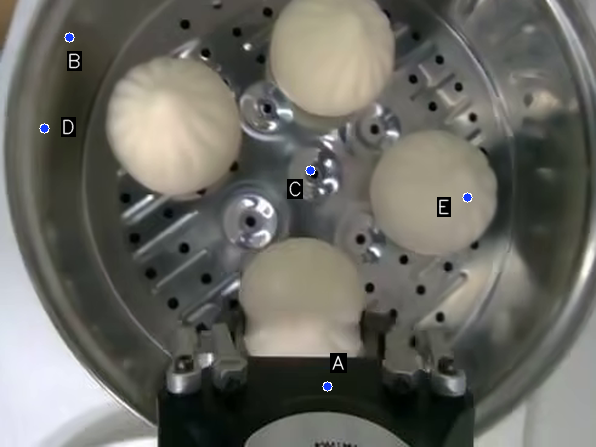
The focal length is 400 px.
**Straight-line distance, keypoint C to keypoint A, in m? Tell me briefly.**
Straight line: 0.146 meters.

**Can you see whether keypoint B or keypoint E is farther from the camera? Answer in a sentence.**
Keypoint E is the farther one.

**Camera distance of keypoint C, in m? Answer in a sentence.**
Keypoint C sits about 0.258 meters away.

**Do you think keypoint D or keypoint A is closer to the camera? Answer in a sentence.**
Keypoint A is nearer.

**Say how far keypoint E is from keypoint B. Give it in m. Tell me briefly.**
approx 0.222 meters

